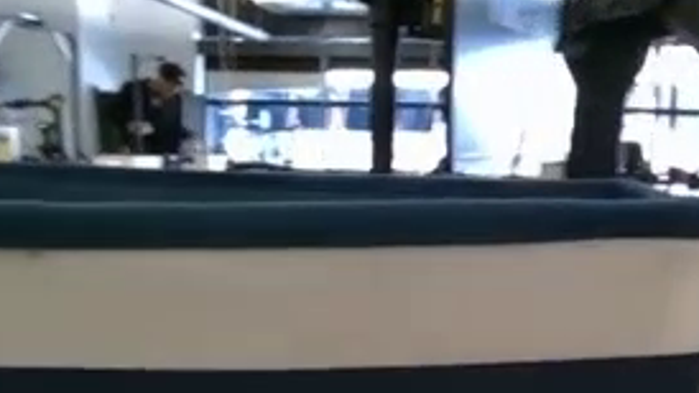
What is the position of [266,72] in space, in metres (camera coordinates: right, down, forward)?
(-0.428, -0.649, 4.687)

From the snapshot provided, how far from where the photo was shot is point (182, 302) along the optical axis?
19.3 cm

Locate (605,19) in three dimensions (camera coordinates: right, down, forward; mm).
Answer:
(196, -134, 632)

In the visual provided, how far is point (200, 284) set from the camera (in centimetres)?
19.1

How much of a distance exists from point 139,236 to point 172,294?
0.049 feet

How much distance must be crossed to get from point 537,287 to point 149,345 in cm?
9.1

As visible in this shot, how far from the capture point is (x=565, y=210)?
188 millimetres

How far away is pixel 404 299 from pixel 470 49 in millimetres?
1087

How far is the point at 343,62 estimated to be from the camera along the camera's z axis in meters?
4.60

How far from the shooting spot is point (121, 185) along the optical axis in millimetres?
464

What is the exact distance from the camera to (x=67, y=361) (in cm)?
19.9

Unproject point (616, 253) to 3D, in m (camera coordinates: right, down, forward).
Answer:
(0.063, 0.013, 0.190)

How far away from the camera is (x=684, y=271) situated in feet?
0.63

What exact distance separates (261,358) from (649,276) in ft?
0.31

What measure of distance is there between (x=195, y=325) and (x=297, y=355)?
0.02 metres

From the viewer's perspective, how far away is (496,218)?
0.19 metres

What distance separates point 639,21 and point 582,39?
0.05 m

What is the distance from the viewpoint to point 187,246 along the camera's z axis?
19.0 cm
